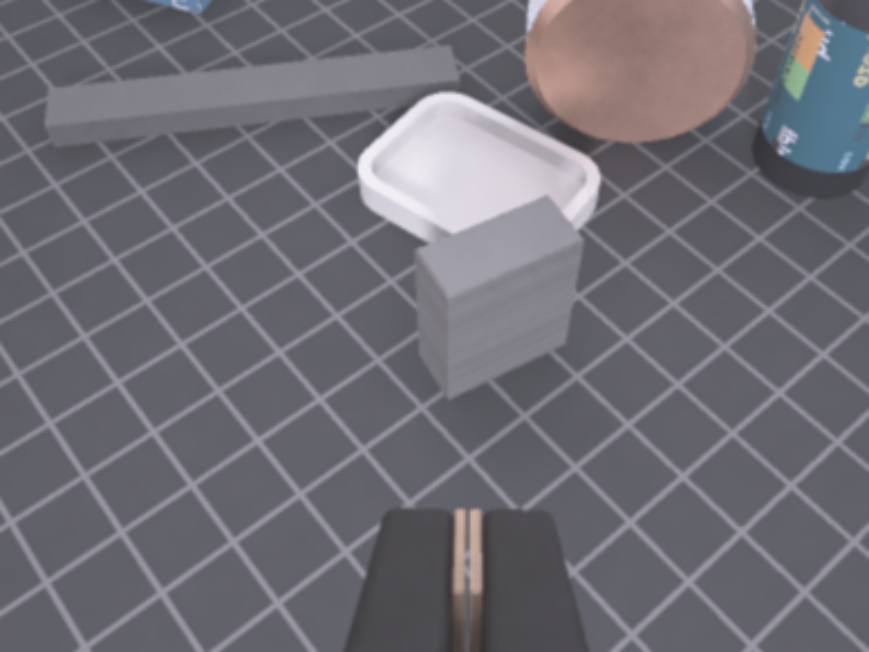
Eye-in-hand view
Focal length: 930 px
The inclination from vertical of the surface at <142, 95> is 90 deg.
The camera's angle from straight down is 35 deg.
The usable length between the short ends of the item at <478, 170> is 3 inches.
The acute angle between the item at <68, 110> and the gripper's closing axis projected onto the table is 11 deg.
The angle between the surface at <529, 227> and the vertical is 90 deg.
